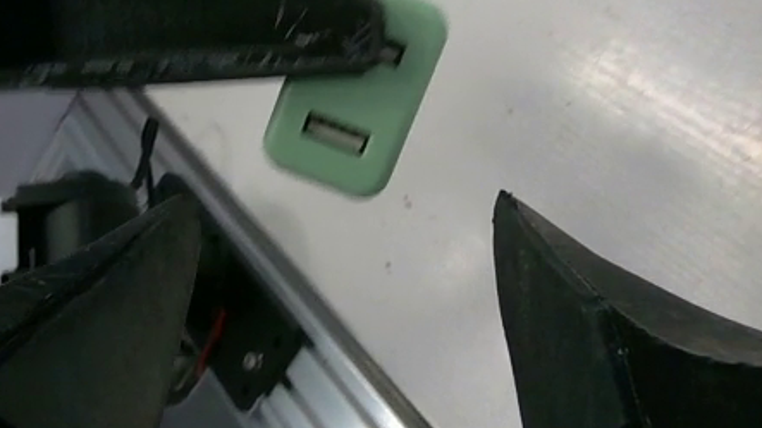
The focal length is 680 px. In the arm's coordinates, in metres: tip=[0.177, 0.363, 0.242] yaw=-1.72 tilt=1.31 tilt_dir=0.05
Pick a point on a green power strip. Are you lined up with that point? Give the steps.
Green power strip: pixel (339, 129)
Spot straight below the gripper: (656, 308)
Offset right in the picture ≈ 0.012 m, ignoring height (the point only appears left of the landing spot because of the viewpoint)
Offset up in the picture ≈ 0.013 m
Picture right, in the arm's axes = (cos(yaw), sin(yaw)) = (cos(-1.72), sin(-1.72)) = (-0.149, -0.989)
Picture up, in the arm's axes = (-sin(yaw), cos(yaw)) = (0.989, -0.149)
Move = offset right * picture right + offset up * picture up = 0.012 * (-0.149, -0.989) + 0.013 * (0.989, -0.149) = (0.011, -0.014) m
Target = tip + move = (0.177, 0.363) + (0.011, -0.014) = (0.188, 0.349) m
Length of the move = sqrt(0.011^2 + (-0.014)^2) = 0.018 m
Lined up (within 0.02 m)? 0.018 < 0.02, so yes
